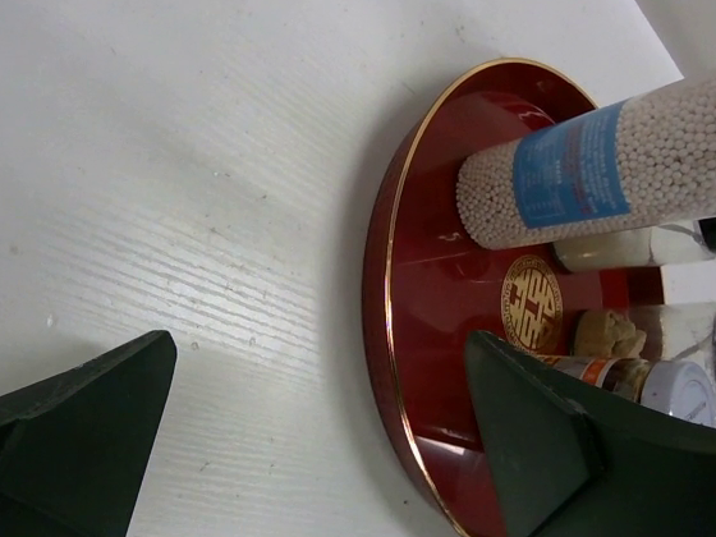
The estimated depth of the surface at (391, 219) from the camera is 0.220 m.
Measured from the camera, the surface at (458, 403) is 0.271 m away.
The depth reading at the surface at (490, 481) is 0.281 m.
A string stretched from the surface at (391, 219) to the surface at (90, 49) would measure 0.131 m.
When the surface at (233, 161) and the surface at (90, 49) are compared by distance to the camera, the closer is the surface at (90, 49).
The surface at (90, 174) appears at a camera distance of 0.167 m.
